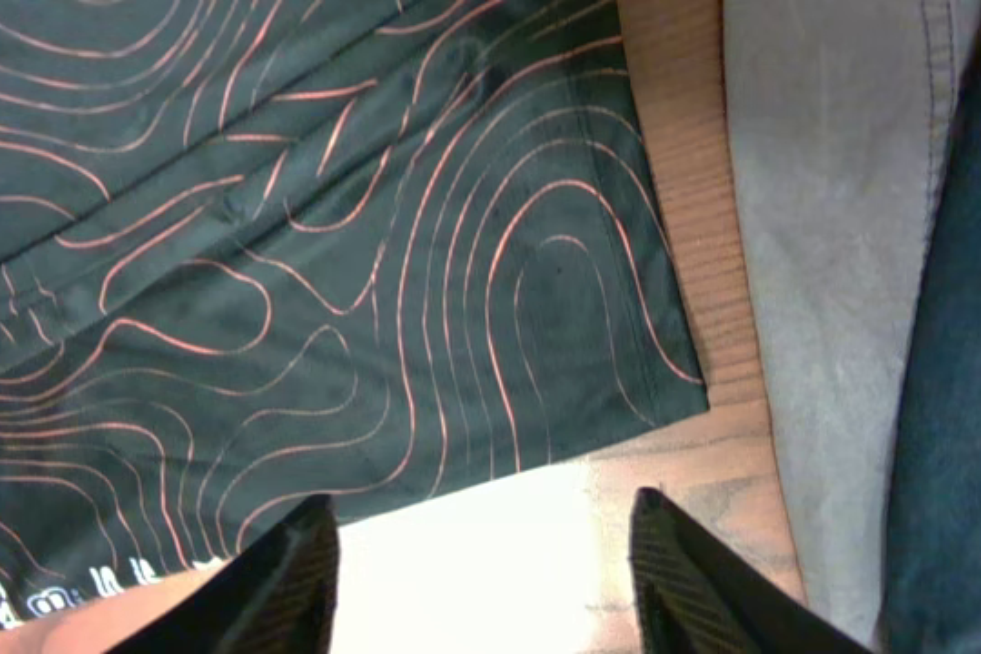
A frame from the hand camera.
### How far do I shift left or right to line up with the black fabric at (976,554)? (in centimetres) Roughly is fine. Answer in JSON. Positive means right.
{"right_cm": 15}

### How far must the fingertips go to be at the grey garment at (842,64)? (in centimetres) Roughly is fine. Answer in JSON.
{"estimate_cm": 18}

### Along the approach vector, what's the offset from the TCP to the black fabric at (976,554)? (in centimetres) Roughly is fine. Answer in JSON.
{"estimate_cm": 6}

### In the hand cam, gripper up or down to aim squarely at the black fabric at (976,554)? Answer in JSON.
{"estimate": "down"}

